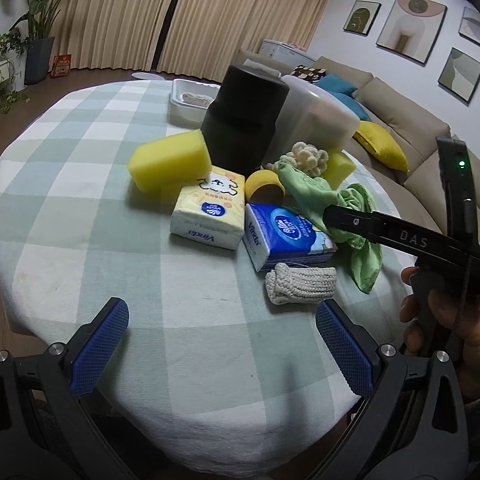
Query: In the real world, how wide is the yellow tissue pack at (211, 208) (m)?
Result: 0.049 metres
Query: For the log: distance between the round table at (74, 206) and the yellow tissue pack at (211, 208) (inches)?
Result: 4.4 inches
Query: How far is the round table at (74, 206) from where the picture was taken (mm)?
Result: 156 millimetres
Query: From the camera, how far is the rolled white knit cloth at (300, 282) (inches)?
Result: 5.9 inches
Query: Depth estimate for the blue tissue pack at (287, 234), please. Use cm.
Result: 16.7 centimetres
